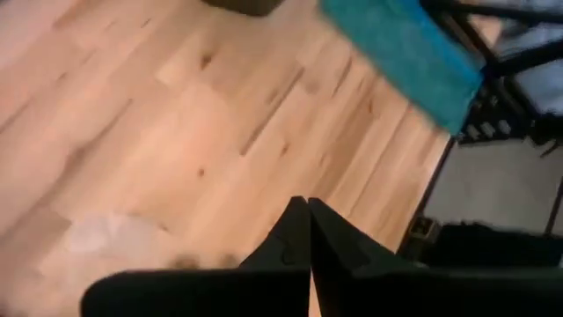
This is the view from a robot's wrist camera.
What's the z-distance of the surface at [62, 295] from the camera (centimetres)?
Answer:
I'd estimate 35.5 cm.
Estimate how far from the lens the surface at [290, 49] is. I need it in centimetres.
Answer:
Around 50.6 cm.
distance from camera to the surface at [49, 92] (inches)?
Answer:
Looks like 14.2 in.
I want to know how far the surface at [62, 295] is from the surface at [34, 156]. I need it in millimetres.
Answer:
The distance is about 178 mm.
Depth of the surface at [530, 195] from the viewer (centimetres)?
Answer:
About 190.7 cm.
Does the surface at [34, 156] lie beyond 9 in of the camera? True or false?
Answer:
true
